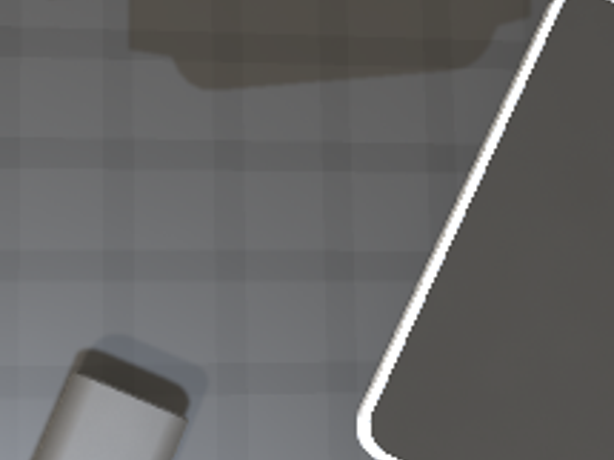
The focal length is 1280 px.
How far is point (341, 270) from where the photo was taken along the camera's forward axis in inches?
15.10

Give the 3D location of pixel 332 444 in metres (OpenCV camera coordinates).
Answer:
(0.007, 0.063, 0.377)

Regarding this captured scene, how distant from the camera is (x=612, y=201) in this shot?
0.396 metres

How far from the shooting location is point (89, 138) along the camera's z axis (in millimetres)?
371

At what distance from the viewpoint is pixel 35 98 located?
0.369 meters

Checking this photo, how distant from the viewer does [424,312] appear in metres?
0.379

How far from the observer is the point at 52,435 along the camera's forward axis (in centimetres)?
34.7

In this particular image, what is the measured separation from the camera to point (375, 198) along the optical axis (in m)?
0.388

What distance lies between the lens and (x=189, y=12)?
38.2 cm

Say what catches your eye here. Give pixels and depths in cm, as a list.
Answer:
- phone [564,270]: 39.0 cm
